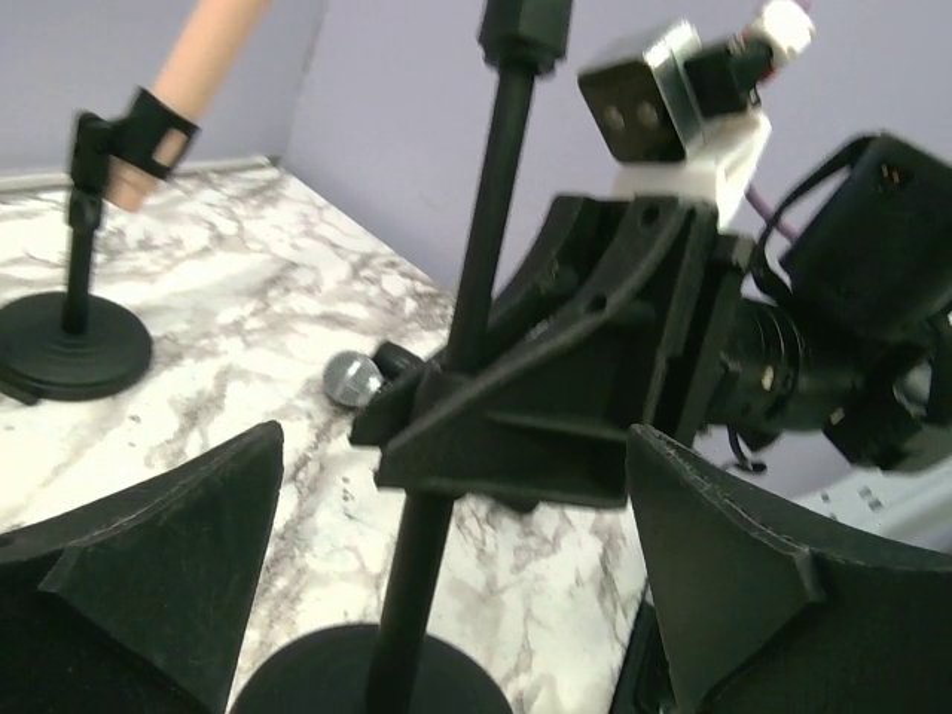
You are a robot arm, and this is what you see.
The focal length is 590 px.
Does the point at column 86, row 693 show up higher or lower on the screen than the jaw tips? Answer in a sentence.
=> The point at column 86, row 693 is lower in the photo.
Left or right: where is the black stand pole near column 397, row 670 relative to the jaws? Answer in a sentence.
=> The side of the gripper that the black stand pole near column 397, row 670 is on is the left.
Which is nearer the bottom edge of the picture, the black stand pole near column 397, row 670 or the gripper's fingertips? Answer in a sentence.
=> The black stand pole near column 397, row 670 is closer to the bottom edge than the gripper's fingertips.
